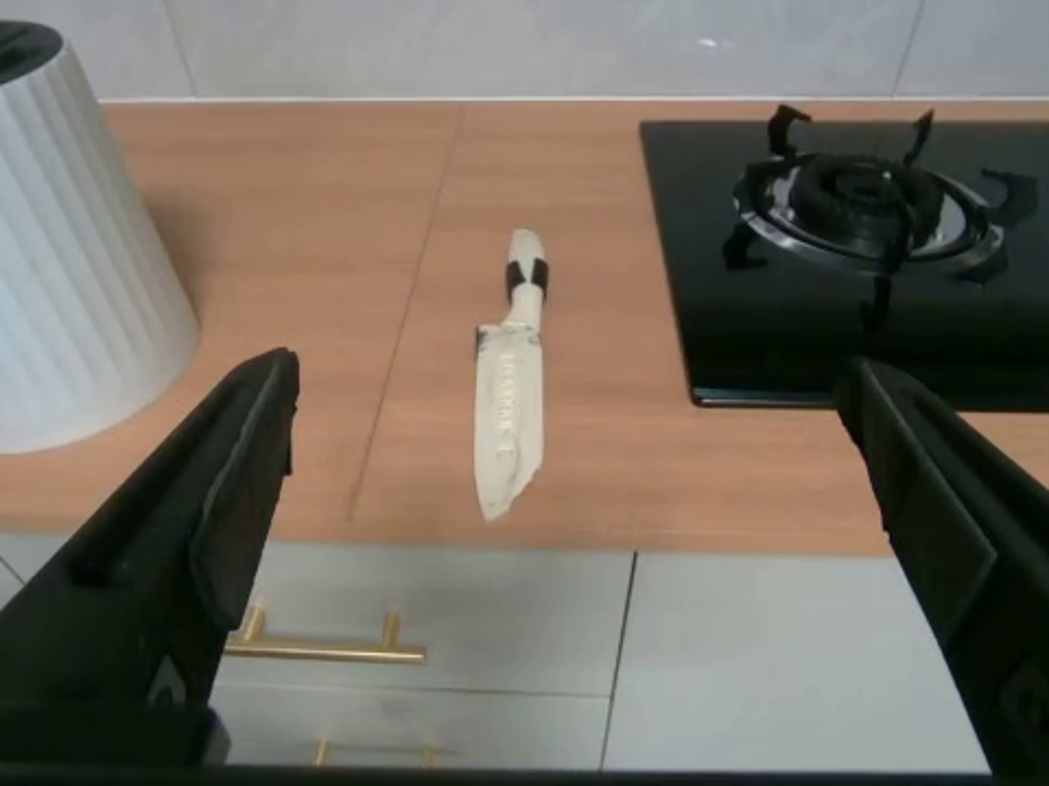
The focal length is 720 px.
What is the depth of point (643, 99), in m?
0.786
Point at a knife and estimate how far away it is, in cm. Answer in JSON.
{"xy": [510, 376], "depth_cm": 44.8}
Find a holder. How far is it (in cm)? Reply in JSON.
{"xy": [3, 230], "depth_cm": 34.1}
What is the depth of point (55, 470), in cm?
41.3
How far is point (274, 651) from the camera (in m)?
0.487
